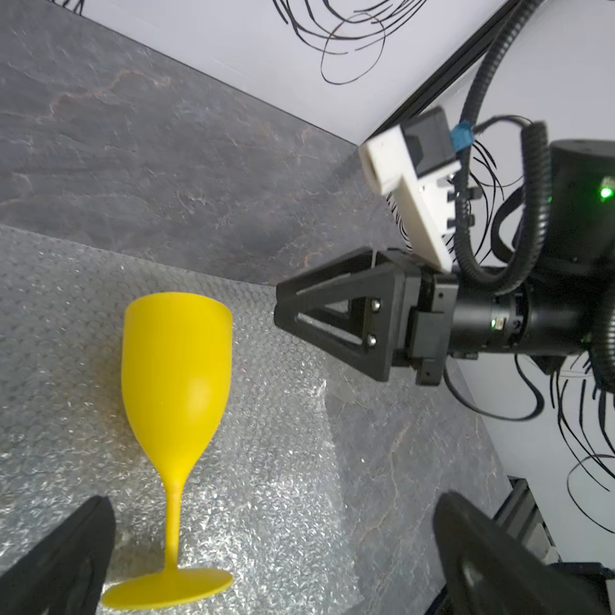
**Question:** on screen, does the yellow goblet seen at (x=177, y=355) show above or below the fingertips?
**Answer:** Above.

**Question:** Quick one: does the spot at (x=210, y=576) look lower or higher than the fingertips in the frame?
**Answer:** Lower.

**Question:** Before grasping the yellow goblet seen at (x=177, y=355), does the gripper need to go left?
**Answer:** Yes.

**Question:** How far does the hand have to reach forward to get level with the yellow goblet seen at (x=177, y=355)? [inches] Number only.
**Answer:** 4.6

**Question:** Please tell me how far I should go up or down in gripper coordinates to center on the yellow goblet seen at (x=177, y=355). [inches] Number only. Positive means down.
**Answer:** 1.3

